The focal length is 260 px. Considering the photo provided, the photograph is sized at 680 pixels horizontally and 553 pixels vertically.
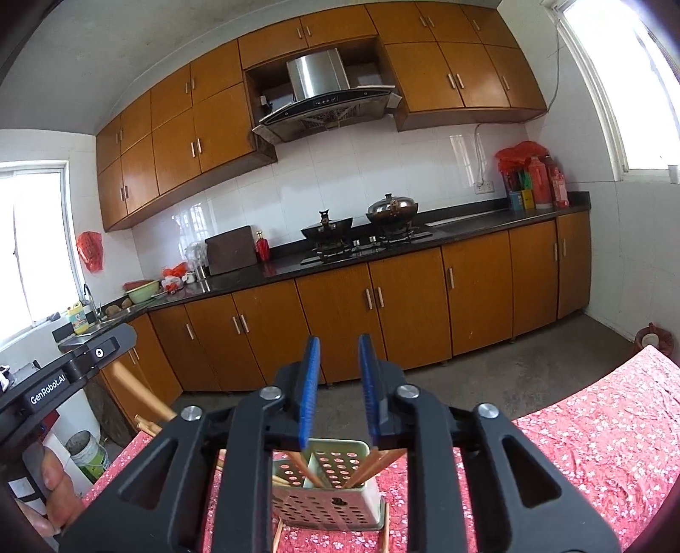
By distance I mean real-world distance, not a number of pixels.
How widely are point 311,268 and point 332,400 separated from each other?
2.590ft

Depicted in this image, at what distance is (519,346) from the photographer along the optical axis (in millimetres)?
1332

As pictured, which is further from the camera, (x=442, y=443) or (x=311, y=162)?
(x=311, y=162)

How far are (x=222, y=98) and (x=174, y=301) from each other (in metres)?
1.379

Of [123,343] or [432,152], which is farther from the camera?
[432,152]

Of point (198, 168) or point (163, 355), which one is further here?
point (163, 355)

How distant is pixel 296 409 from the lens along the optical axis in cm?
7.3

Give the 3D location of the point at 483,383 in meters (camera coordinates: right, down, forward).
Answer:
(0.778, 0.577, 1.181)

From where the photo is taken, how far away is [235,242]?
1.872m

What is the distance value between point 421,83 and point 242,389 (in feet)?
7.530

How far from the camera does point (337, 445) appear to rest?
0.235 m

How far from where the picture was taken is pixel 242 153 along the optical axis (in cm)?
140.9

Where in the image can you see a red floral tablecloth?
(595, 447)

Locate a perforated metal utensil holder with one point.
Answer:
(332, 506)

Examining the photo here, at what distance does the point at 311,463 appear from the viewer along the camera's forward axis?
23.6 centimetres

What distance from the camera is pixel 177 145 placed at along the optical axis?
141.0 centimetres

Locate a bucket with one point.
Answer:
(89, 455)

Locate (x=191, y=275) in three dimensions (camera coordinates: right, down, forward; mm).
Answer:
(-1221, -13, 1925)

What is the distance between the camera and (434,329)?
138.0 cm

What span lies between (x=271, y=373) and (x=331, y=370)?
0.380 metres
